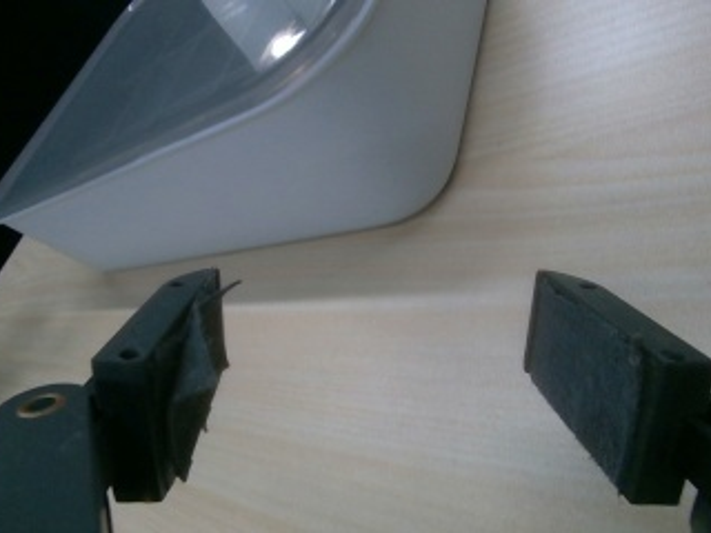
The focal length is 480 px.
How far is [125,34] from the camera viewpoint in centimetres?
40.0

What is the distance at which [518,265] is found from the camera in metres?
0.172

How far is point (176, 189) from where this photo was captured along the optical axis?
0.717 feet

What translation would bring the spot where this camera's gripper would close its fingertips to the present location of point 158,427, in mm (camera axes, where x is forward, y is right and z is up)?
(-41, -33, -18)

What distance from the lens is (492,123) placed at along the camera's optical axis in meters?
0.214

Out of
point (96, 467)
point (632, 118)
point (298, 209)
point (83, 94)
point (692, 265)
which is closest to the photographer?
point (96, 467)

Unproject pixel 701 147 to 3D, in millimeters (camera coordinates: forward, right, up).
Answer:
(157, 109, 38)

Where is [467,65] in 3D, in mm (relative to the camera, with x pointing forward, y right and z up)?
(218, 50, 90)

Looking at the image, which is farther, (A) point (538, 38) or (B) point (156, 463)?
(A) point (538, 38)

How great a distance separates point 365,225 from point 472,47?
97mm

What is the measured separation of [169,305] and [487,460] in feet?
0.350

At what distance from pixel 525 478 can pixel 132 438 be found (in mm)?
110

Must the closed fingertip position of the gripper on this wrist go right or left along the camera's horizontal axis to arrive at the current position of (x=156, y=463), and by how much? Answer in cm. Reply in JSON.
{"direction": "left", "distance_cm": 3.3}

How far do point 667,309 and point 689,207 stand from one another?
34 mm

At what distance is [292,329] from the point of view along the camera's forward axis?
0.216 meters

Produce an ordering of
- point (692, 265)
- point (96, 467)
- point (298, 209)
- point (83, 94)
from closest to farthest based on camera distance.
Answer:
point (96, 467) → point (692, 265) → point (298, 209) → point (83, 94)

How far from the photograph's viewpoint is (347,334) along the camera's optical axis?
198 mm

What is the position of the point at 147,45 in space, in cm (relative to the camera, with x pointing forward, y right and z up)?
(38.9, -17.2, 18.3)

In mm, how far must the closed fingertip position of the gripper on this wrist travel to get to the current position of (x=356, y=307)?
91

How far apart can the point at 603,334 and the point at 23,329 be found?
44.0 cm

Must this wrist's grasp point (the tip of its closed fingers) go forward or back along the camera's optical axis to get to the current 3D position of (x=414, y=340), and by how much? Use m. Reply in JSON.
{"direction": "forward", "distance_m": 0.067}

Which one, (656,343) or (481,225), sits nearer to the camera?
(656,343)

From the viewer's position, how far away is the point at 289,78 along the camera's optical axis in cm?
14.5

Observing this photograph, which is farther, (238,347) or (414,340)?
(238,347)

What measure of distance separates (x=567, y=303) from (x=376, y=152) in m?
0.108

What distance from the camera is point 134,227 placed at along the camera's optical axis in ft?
0.866

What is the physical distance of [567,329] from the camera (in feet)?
0.272
